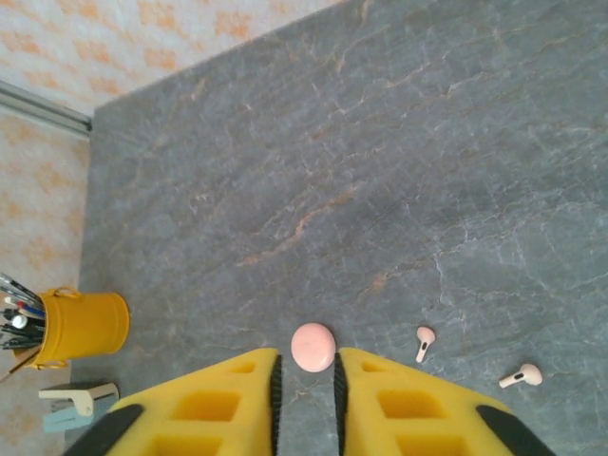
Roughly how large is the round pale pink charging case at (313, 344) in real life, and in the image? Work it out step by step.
Actual size ~ 4.9 cm
Edge pixels: (313, 323), (313, 371)
Size in pixels = 371 - 323 = 48 px
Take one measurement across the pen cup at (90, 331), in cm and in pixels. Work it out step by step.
Actual size ~ 11.5 cm
Edge pixels: (45, 327), (127, 336)
Size in pixels = sqrt((127 - 45)**2 + (336 - 327)**2) = 82 px
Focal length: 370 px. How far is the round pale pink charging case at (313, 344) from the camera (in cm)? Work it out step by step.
Distance from the camera = focal length * actual size / size in pixels = 370 * 4.9 / 48 = 37.8 cm
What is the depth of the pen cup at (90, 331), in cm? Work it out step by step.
Distance from the camera = focal length * actual size / size in pixels = 370 * 11.5 / 82 = 51.9 cm
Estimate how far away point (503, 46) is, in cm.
35.2
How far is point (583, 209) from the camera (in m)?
0.30
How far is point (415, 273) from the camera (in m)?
0.36
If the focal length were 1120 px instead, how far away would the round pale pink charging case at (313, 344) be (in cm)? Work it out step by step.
Distance from the camera = focal length * actual size / size in pixels = 1120 * 4.9 / 48 = 114.3 cm
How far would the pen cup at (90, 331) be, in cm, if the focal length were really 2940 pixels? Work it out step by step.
Distance from the camera = focal length * actual size / size in pixels = 2940 * 11.5 / 82 = 412.3 cm
